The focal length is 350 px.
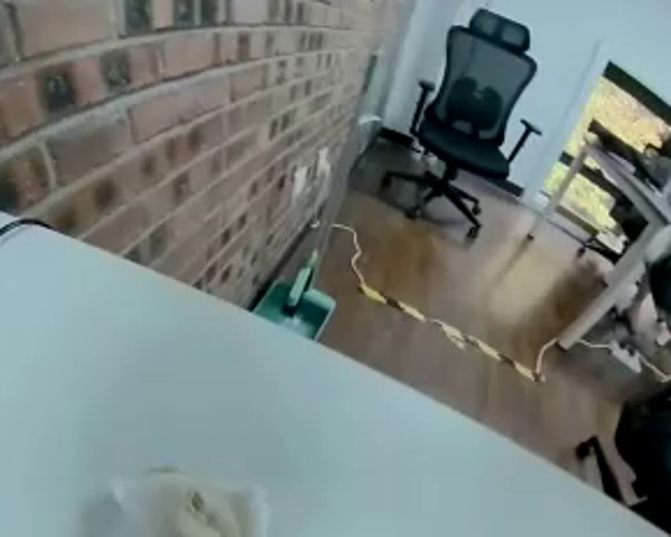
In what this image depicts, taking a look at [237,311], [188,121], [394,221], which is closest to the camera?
[237,311]

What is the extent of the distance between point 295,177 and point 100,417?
1.07m

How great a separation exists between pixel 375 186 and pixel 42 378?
2.25 metres

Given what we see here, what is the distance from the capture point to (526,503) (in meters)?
0.14

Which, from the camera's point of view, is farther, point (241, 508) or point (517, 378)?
point (517, 378)

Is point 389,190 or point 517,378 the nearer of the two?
point 517,378

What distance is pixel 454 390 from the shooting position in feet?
4.07

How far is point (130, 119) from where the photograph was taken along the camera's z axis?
0.37 metres

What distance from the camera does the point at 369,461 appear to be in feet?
0.43

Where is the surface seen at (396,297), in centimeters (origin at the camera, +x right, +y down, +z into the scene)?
(25.4, 11.4, 151.1)

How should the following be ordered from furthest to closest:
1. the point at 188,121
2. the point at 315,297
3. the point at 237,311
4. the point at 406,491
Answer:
1. the point at 315,297
2. the point at 188,121
3. the point at 237,311
4. the point at 406,491

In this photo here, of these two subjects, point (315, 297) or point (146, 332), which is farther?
point (315, 297)

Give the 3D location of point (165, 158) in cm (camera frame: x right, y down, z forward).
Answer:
(-22.2, -16.4, 45.8)

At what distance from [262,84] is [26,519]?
2.499 ft

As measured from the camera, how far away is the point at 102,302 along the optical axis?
0.15m

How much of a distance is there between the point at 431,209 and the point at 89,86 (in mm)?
2136

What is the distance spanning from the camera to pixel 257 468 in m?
0.11

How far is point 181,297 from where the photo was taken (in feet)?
0.54

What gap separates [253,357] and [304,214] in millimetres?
1288

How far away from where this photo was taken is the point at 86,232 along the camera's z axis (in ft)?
1.13

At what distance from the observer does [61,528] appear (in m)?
0.07

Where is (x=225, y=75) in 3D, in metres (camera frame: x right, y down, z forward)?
(-0.154, -0.316, 0.543)

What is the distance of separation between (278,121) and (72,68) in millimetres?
590
